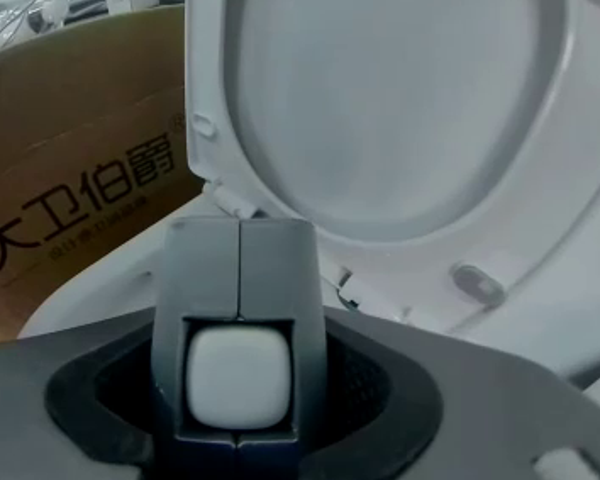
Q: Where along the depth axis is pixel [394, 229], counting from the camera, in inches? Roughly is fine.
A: That's 8 in.
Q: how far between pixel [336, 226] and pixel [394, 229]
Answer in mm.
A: Close to 55 mm.
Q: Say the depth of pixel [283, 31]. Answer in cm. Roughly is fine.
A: It's about 17 cm away.
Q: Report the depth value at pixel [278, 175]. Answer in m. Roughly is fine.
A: 0.26 m or so.
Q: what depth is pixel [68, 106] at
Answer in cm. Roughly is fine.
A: Approximately 20 cm.
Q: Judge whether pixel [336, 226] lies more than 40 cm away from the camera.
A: No.
